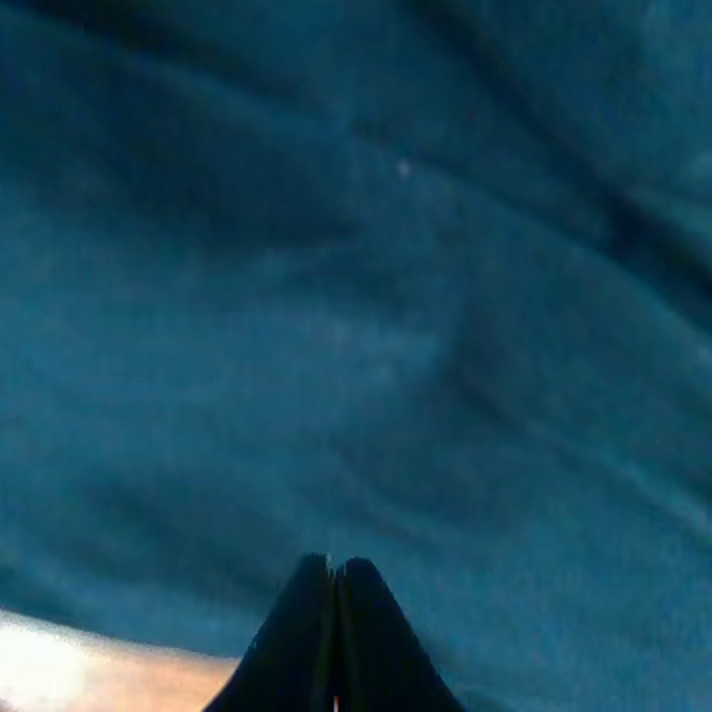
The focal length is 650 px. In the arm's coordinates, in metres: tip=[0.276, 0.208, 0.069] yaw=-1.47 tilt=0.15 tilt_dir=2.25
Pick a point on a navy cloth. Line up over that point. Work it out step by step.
Navy cloth: at (457, 285)
Going straight down, the gripper lands at: (375, 339)
Offset right in the image ~ 0.019 m
Offset up in the image ~ 0.015 m
Image right, in the arm's axes = (cos(yaw), sin(yaw)) = (cos(-1.47), sin(-1.47)) = (0.101, -0.995)
Image up, in the arm's axes = (-sin(yaw), cos(yaw)) = (0.995, 0.101)
Move = offset right * image right + offset up * image up = 0.019 * (0.101, -0.995) + 0.015 * (0.995, 0.101) = (0.017, -0.017) m
New position = tip + move = (0.276, 0.208) + (0.017, -0.017) = (0.293, 0.191) m
Length of the move = sqrt(0.017**2 + (-0.017)**2) = 0.024 m
Lined up already (within 0.02 m)? 0.024 >= 0.02, so no
